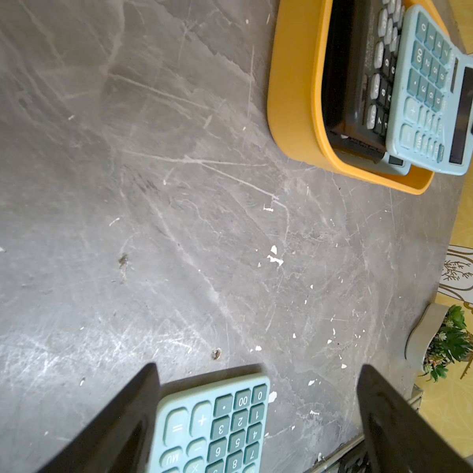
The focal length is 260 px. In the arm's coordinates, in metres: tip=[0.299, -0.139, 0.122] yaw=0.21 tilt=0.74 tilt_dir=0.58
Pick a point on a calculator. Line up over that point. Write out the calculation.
Calculator: at (211, 418)
Where the gripper would land: (145, 278)
Offset right in the picture ≈ 0.038 m
Offset up in the picture ≈ -0.123 m
Picture right, in the arm's axes = (cos(yaw), sin(yaw)) = (cos(0.21), sin(0.21)) = (0.978, 0.208)
Picture up, in the arm's axes = (-sin(yaw), cos(yaw)) = (-0.208, 0.978)
Move = offset right × picture right + offset up × picture up = 0.038 × (0.978, 0.208) + (-0.123) × (-0.208, 0.978) = (0.063, -0.112) m
Goal = tip + move = (0.299, -0.139) + (0.063, -0.112) = (0.362, -0.251) m
Length of the move = √(0.063² + (-0.112)²) = 0.129 m
Lined up to begin with (within 0.02 m)? 0.129 ≥ 0.02, so no
